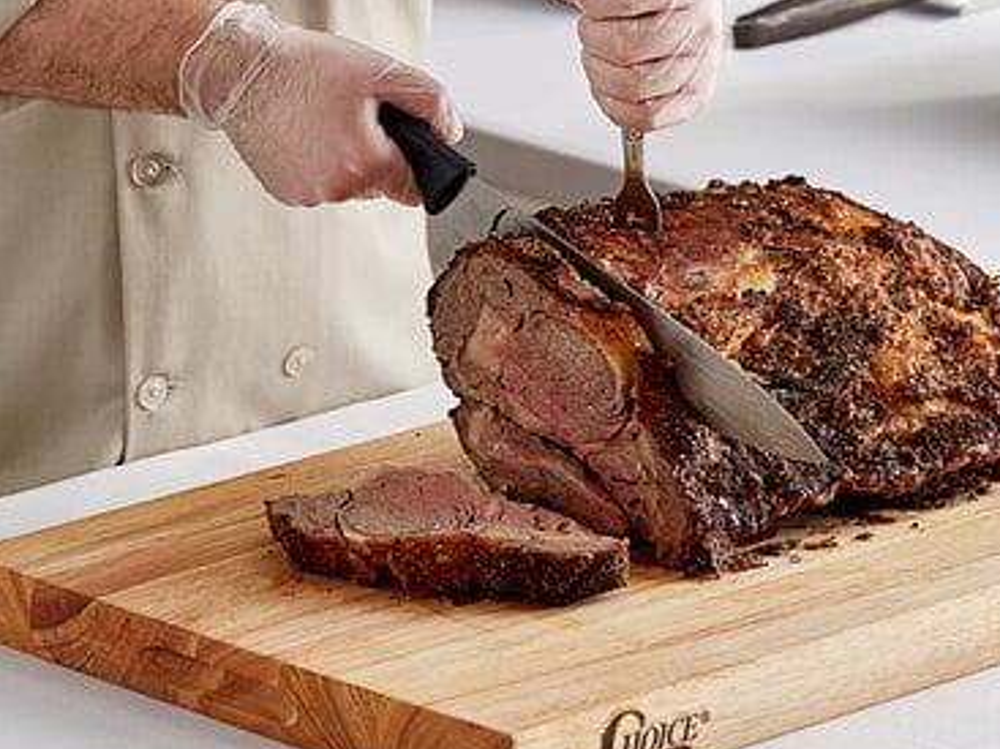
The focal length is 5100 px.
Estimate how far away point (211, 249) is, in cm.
248.2
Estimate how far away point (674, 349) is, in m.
2.13
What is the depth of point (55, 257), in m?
2.46
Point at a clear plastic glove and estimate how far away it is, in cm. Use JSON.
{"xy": [306, 107], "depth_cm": 215.3}
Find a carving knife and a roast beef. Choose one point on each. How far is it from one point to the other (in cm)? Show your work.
Carving knife: pixel (666, 333), depth ≈ 212.9 cm
Roast beef: pixel (783, 320), depth ≈ 219.0 cm
Difference in the image plane ≈ 5.0 cm
Depth difference = 219.0 - 212.9 = 6.1 cm
Distance = √(difference in the image plane² + depth difference²) = √(5.0² + 6.1²) = 7.9 cm
